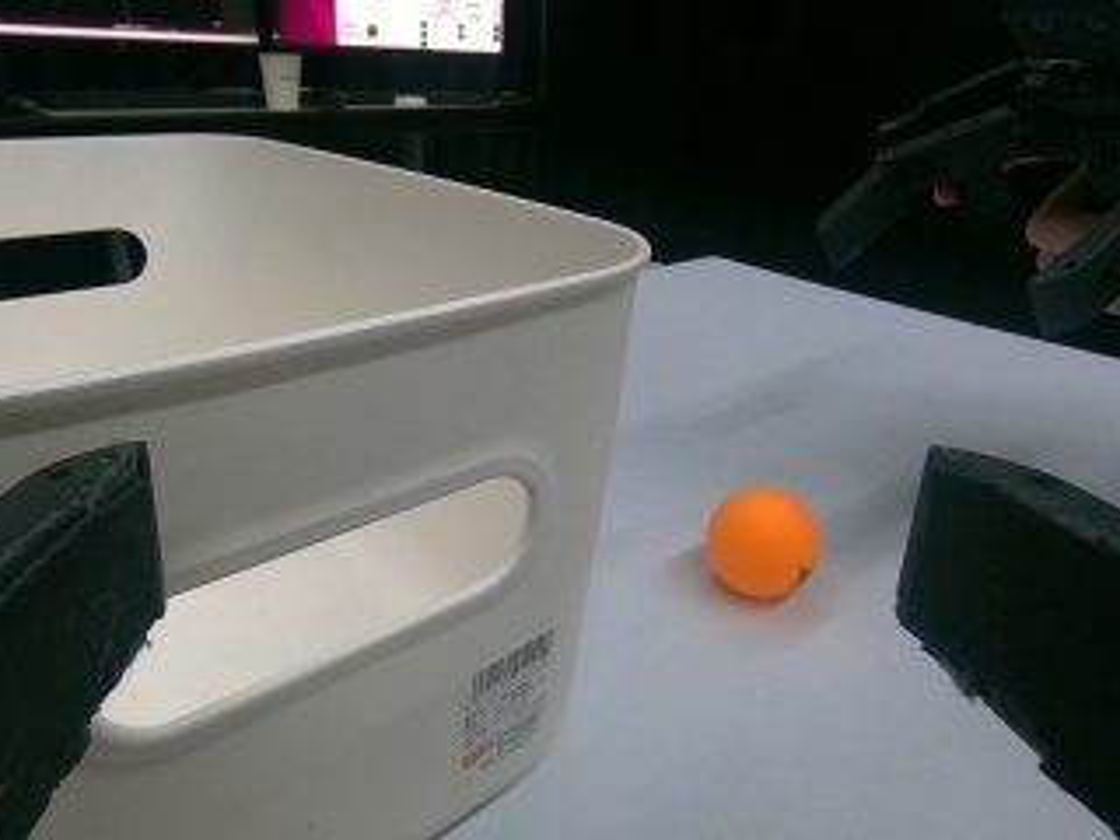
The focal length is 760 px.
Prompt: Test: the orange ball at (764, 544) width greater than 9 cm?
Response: No

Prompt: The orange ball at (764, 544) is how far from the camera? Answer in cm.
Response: 26.9 cm

